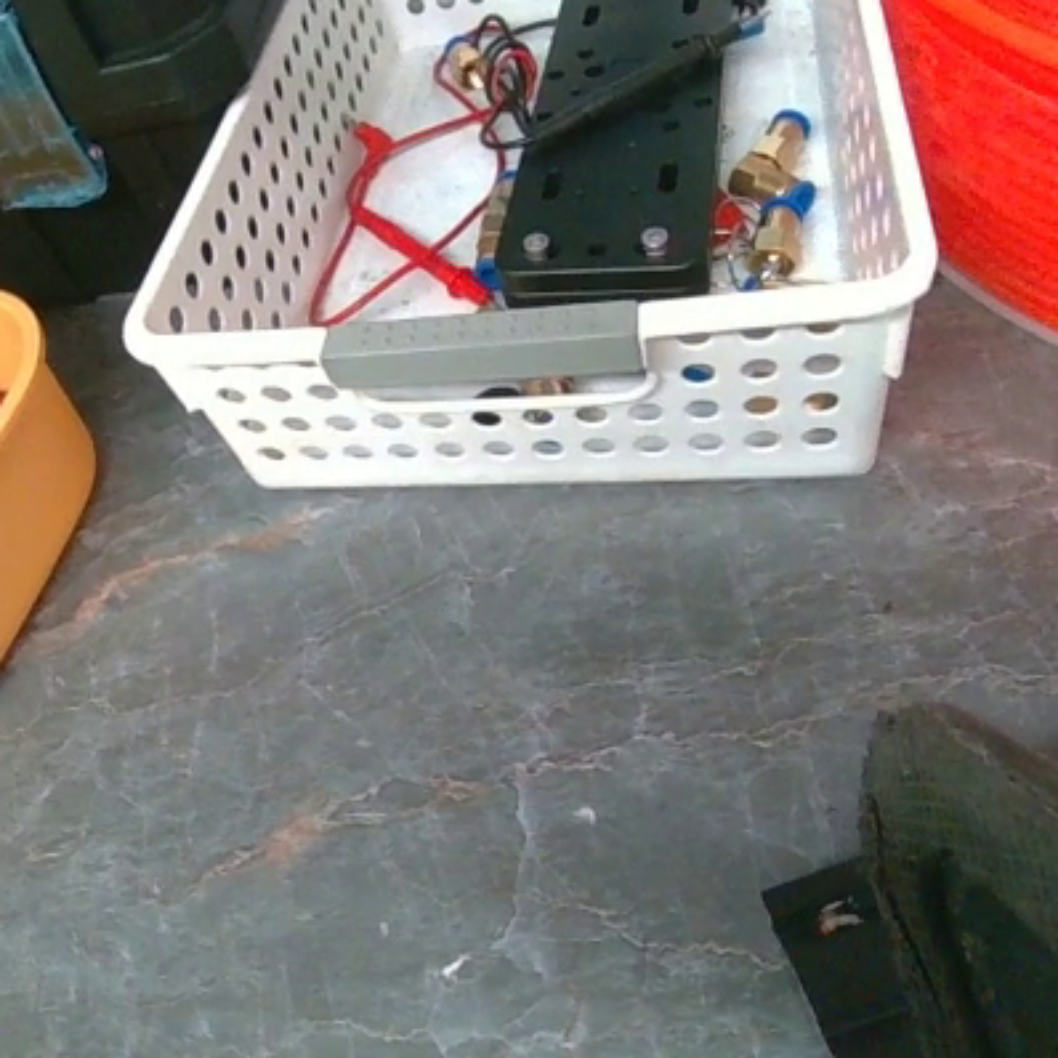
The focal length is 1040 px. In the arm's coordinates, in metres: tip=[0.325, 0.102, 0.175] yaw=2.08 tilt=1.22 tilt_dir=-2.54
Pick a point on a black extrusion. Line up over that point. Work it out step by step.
Black extrusion: at (639, 168)
Where the gripper would land: below the picture
Gap right in the picture ~ 0.050 m
Gap up in the picture ~ 0.260 m
Picture right, in the arm's axes = (cos(yaw), sin(yaw)) = (cos(2.08), sin(2.08)) = (-0.487, 0.873)
Picture up, in the arm's axes = (-sin(yaw), cos(yaw)) = (-0.873, -0.487)
Move = gap right * picture right + gap up * picture up = 0.050 * (-0.487, 0.873) + 0.260 * (-0.873, -0.487) = (-0.251, -0.083) m
Target = tip + move = (0.325, 0.102) + (-0.251, -0.083) = (0.074, 0.019) m
Distance to move = sqrt((-0.251)**2 + (-0.083)**2) = 0.264 m
Already lined up (within 0.02 m)? 0.264 >= 0.02, so no
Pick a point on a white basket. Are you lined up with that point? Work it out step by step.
White basket: at (756, 381)
Where the gripper would land: below the picture
Gap right in the picture ~ 0.062 m
Gap up in the picture ~ 0.140 m
Picture right, in the arm's axes = (cos(yaw), sin(yaw)) = (cos(2.08), sin(2.08)) = (-0.487, 0.873)
Picture up, in the arm's axes = (-sin(yaw), cos(yaw)) = (-0.873, -0.487)
Move = gap right * picture right + gap up * picture up = 0.062 * (-0.487, 0.873) + 0.140 * (-0.873, -0.487) = (-0.152, -0.014) m
Target = tip + move = (0.325, 0.102) + (-0.152, -0.014) = (0.173, 0.088) m
Distance to move = sqrt((-0.152)**2 + (-0.014)**2) = 0.153 m
Lined up (within 0.02 m)? 0.153 >= 0.02, so no
